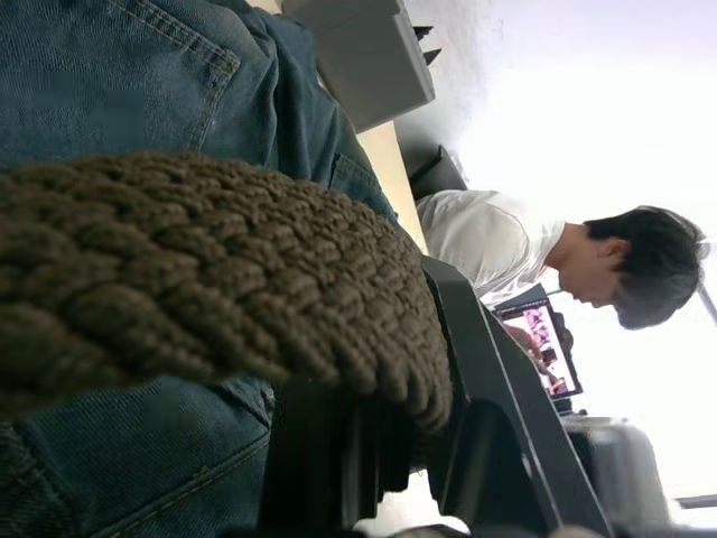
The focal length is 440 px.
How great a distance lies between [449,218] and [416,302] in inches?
38.05

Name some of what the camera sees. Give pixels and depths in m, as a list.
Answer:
- braided strap [214,280]: 0.049 m

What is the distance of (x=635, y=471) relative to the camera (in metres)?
0.177

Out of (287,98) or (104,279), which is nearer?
(104,279)

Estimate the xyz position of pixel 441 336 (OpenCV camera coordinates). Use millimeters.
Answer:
(12, 10, 64)

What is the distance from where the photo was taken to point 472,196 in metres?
1.009

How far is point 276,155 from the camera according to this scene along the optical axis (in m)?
0.317

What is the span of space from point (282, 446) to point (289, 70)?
324 millimetres

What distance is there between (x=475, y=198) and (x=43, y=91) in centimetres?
92.6

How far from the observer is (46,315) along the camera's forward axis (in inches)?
1.69

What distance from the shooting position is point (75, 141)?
17.2cm

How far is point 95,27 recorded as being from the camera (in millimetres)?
161

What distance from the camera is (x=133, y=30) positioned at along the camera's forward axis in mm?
175

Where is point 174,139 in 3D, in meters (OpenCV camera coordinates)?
(-0.092, -0.064, 0.221)

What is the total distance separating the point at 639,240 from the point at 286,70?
776 millimetres

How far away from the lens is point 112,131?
0.613 ft

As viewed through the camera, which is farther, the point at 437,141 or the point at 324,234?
the point at 437,141

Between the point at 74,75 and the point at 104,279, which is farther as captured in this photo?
the point at 74,75
